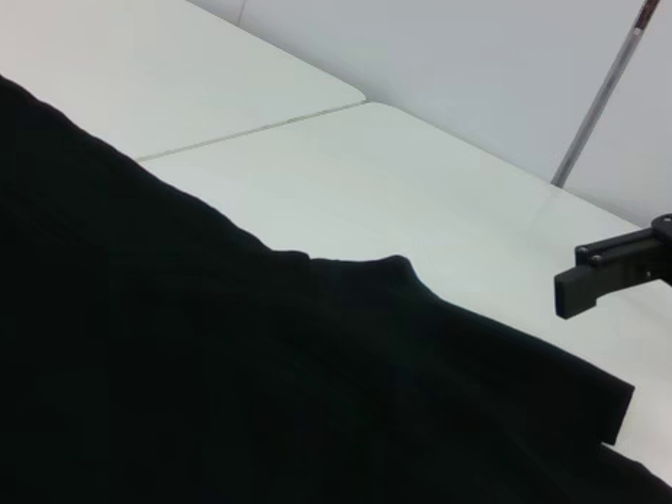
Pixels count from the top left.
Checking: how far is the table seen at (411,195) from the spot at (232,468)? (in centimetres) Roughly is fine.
About 39 cm.
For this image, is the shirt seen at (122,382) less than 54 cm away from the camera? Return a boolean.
true
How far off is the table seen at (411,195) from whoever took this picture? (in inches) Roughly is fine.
28 in from the camera.
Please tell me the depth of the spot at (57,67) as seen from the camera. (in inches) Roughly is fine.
Around 26 in.
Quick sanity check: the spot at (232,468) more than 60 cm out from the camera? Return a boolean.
false
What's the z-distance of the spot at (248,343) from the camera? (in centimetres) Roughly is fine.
Around 42 cm.
